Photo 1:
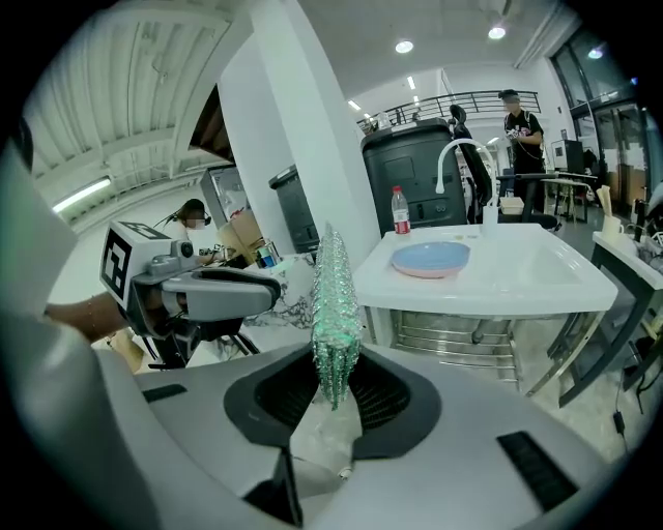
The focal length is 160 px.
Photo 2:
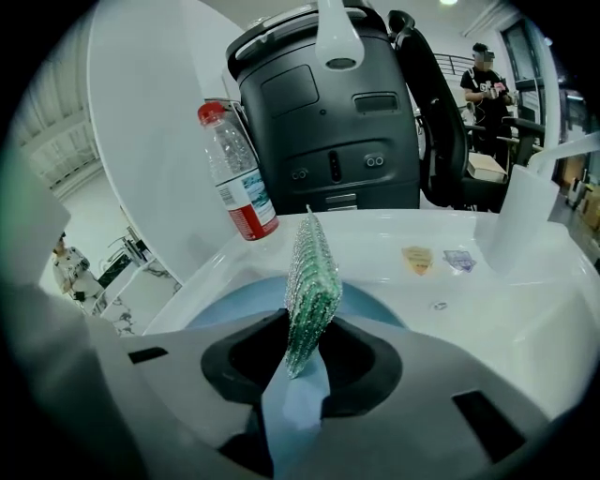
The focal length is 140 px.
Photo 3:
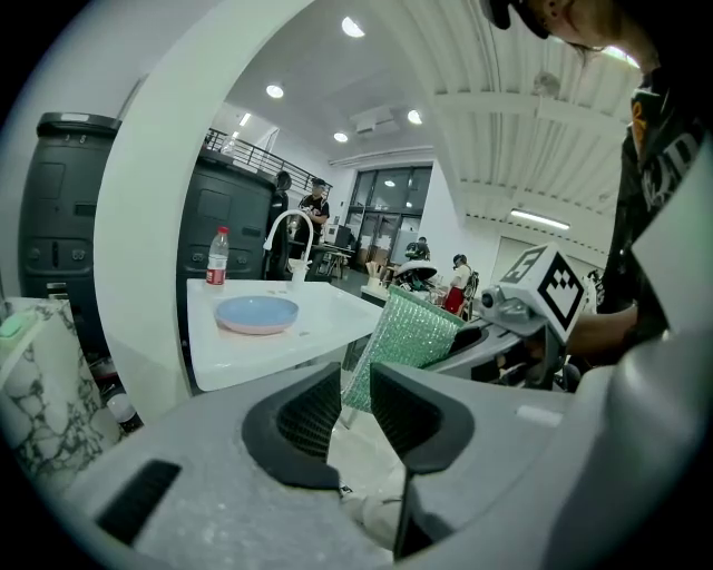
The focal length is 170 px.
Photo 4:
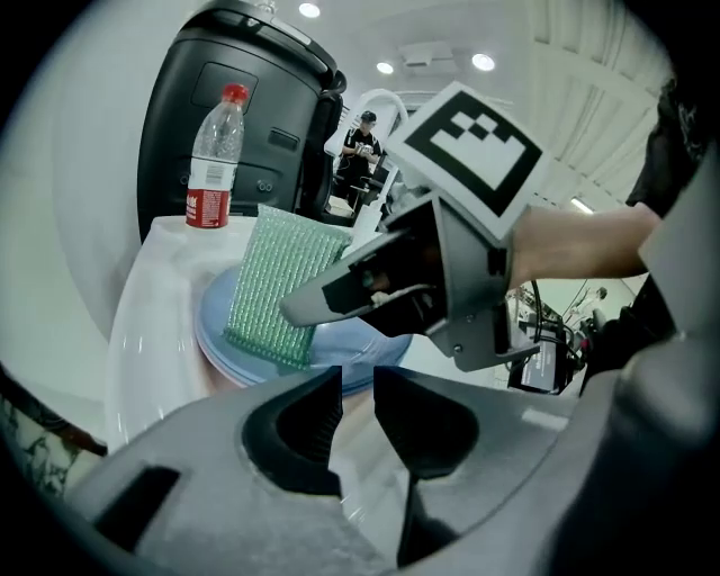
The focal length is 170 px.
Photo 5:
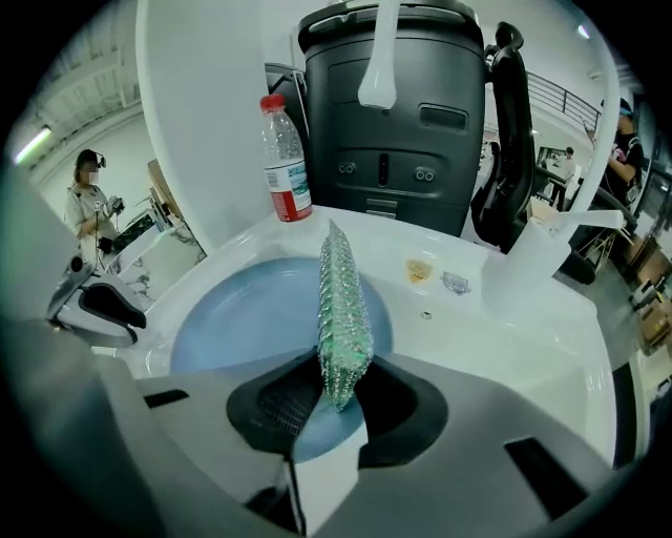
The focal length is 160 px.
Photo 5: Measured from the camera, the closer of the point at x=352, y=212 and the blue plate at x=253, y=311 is the blue plate at x=253, y=311.
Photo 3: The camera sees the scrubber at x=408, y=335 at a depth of fifteen centimetres.
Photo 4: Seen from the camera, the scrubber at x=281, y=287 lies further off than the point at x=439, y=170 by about seven centimetres.
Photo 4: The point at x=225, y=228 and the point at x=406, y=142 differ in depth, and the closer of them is the point at x=406, y=142.
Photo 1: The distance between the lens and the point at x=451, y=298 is twenty-eight centimetres.
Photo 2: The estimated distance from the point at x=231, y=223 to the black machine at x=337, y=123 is thirty-nine centimetres.
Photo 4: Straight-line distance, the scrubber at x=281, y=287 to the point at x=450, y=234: thirteen centimetres.
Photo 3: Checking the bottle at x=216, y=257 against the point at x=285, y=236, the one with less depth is the bottle at x=216, y=257.
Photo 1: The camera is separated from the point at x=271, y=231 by one hundred thirty-five centimetres.
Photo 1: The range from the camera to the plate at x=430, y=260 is forty-nine centimetres.
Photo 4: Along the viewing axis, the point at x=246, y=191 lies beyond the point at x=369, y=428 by thirty-one centimetres.
